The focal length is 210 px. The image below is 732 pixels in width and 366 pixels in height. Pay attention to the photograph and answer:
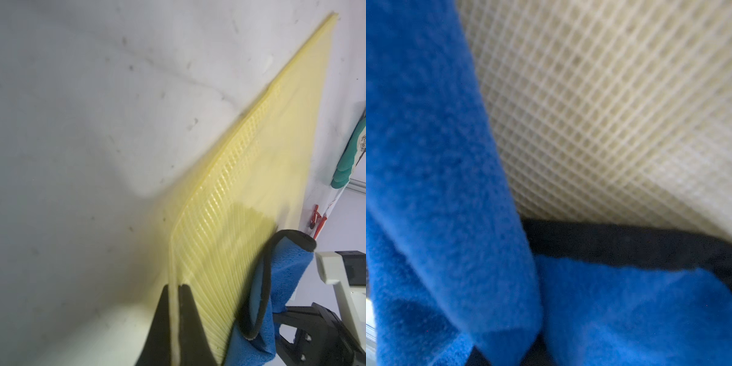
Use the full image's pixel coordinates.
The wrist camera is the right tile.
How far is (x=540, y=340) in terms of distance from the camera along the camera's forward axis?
7.6 cm

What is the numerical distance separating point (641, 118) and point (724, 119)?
1.7cm

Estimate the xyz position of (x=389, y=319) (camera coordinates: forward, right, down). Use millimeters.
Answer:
(72, -65, 52)

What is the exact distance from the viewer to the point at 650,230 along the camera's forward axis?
0.075m

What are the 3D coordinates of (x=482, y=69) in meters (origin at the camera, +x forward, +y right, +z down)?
(0.058, -0.020, -0.032)

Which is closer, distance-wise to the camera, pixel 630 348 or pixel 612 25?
pixel 612 25

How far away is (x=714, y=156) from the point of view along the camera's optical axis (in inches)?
2.32

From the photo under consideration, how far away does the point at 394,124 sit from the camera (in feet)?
0.170

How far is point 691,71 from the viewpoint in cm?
5.3

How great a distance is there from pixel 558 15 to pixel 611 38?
0.044ft

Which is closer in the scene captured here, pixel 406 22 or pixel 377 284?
pixel 406 22

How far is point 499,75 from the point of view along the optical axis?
58mm

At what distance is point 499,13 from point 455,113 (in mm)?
27

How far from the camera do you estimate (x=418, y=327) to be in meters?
0.076

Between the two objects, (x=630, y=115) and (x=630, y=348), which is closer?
(x=630, y=115)

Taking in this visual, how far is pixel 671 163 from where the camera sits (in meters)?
0.061
